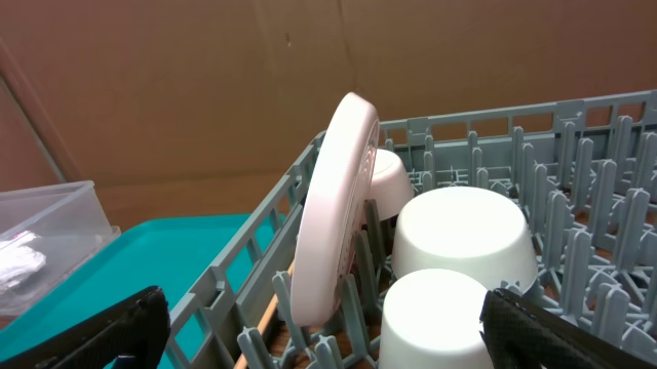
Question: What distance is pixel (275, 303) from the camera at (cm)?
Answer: Around 31.9 cm

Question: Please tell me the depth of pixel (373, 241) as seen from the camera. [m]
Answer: Around 0.342 m

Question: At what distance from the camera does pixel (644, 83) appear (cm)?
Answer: Around 46.5 cm

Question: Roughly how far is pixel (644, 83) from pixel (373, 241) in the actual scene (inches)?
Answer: Around 18.2 in

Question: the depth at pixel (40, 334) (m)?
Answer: Around 0.391 m

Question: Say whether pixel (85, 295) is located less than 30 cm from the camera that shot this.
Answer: No

